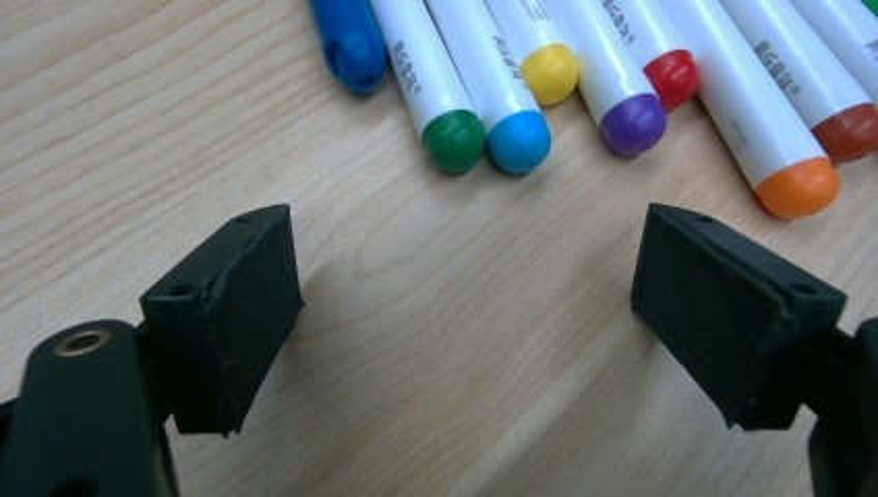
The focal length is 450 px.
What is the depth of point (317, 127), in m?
0.12
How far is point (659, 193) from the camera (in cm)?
11.3
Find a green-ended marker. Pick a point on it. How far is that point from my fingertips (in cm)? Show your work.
Where the fingertips would meet: at (458, 228), depth ≈ 10.8 cm
Green-ended marker: at (446, 121), depth ≈ 10.6 cm
Ahead = object depth - fingertip depth = 10.6 - 10.8 = -0.2 cm
Right of the fingertips ≈ -0.3 cm
Down from the fingertips ≈ -2.5 cm
Distance = √(ahead² + right² + down²) = √((-0.2)² + (-0.3)² + (-2.5)²) = 2.5 cm
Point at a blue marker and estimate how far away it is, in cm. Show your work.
Location: (348, 32)
Opposite edges: (323, 51), (380, 35)
Size in pixels = √((380 - 323)² + (51 - 35)²) = 59 px
Physical size ≈ 1.6 cm
Depth = focal length · physical size / size in pixels = 450 · 1.6 / 59 = 12.2 cm
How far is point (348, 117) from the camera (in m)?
0.12
